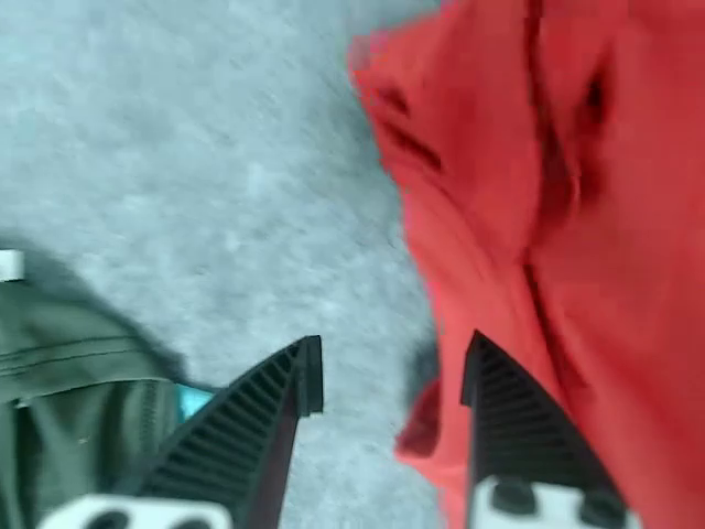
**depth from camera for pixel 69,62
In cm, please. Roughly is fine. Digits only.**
20

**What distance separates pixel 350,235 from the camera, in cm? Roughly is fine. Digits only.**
20

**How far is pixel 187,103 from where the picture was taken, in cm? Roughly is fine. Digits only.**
20

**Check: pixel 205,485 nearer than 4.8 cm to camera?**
no

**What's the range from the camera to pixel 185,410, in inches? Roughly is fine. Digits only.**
8

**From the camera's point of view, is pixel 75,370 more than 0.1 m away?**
yes

